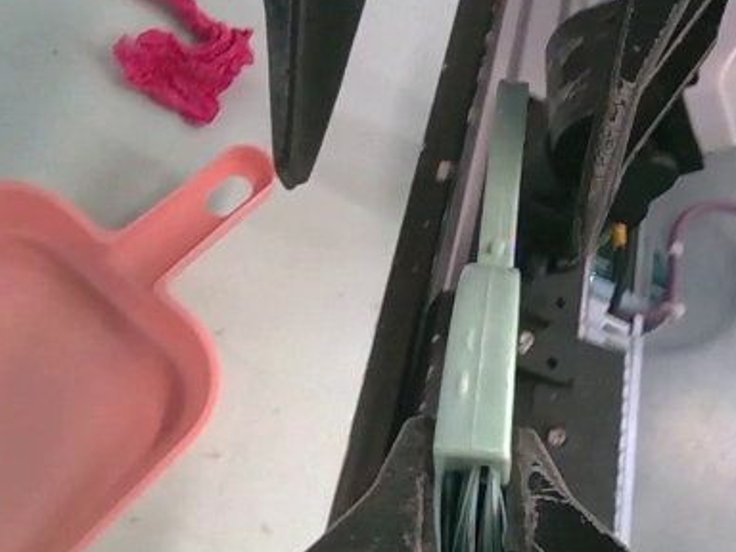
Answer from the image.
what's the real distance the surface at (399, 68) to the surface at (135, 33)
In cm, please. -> 15.2 cm
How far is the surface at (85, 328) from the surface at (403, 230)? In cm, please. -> 17.7 cm
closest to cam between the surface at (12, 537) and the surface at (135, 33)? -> the surface at (12, 537)
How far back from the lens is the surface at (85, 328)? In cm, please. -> 36.9 cm
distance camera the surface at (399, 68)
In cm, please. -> 52.1 cm
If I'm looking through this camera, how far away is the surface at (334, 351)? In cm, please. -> 40.9 cm
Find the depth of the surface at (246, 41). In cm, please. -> 46.2 cm
